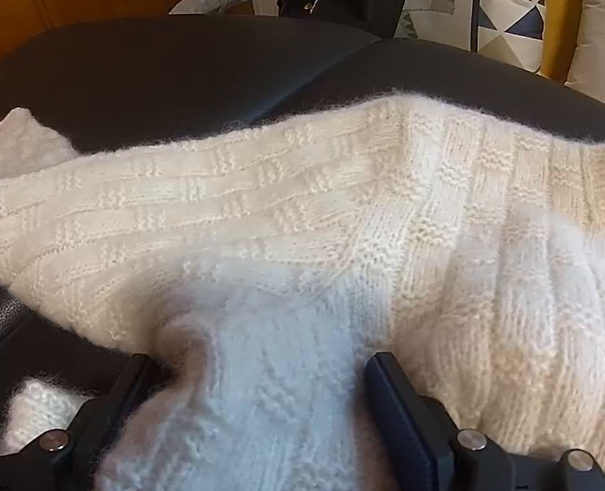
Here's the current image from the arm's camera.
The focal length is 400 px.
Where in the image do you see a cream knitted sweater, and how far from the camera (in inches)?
(400, 222), 5.7 inches

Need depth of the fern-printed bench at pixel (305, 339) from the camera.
No fern-printed bench in view, so I can't say.

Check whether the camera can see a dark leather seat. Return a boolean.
true

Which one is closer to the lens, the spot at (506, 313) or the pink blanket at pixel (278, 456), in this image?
I can't spot any pink blanket.

